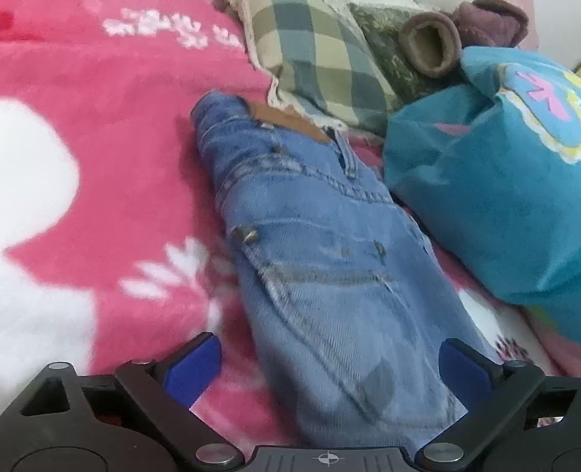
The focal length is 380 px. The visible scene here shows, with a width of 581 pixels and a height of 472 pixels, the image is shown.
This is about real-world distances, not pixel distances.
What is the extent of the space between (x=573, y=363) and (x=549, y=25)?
4.711ft

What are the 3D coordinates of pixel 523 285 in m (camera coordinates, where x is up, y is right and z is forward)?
(-0.048, 0.226, 0.325)

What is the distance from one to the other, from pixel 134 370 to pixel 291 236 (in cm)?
9.2

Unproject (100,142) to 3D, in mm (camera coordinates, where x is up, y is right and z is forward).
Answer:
(49, -100, 181)

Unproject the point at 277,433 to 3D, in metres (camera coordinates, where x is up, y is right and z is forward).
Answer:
(-0.072, -0.006, 0.128)

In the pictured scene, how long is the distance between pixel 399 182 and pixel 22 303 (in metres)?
0.347

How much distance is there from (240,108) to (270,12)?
28.6 cm

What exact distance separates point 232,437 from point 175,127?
183 millimetres

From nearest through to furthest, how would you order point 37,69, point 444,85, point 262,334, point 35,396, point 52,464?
1. point 52,464
2. point 35,396
3. point 262,334
4. point 37,69
5. point 444,85

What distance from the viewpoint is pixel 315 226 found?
17.7 centimetres

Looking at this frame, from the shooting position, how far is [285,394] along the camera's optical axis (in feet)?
0.431

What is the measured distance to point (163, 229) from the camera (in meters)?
0.171

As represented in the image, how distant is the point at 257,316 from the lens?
144 millimetres

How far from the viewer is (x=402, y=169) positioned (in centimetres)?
39.7

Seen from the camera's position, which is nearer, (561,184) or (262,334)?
(262,334)

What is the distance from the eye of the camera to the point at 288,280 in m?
0.152

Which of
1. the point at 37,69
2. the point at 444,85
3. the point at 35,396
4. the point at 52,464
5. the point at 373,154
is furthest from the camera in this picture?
the point at 444,85

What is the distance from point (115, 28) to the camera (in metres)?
0.261

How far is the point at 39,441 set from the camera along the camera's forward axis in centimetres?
5.7

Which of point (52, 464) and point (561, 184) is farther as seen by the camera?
point (561, 184)

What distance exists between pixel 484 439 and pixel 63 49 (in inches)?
10.33

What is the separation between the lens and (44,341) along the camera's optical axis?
10.1 cm

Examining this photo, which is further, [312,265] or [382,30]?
[382,30]
